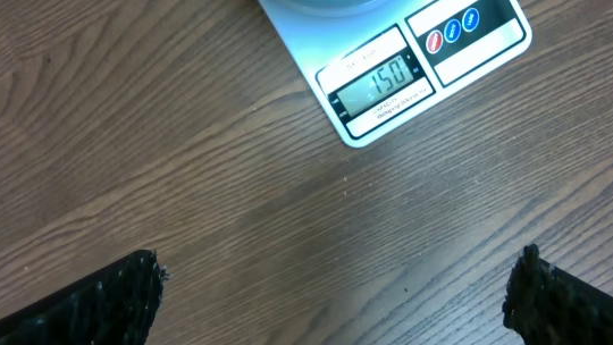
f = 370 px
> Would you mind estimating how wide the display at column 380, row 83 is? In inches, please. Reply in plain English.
Edge to edge, the display at column 380, row 83 spans 0.8 inches.
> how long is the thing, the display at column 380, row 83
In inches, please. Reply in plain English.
In the real world, the longest dimension of the display at column 380, row 83 is about 2.0 inches.
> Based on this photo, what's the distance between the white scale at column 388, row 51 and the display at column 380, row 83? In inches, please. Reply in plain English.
The white scale at column 388, row 51 and the display at column 380, row 83 sit about 0.9 inches from each other.
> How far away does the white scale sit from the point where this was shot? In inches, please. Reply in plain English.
The white scale sits 10.1 inches from the camera.
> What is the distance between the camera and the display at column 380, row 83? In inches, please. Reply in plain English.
In this image, the depth of the display at column 380, row 83 is roughly 10.2 inches.
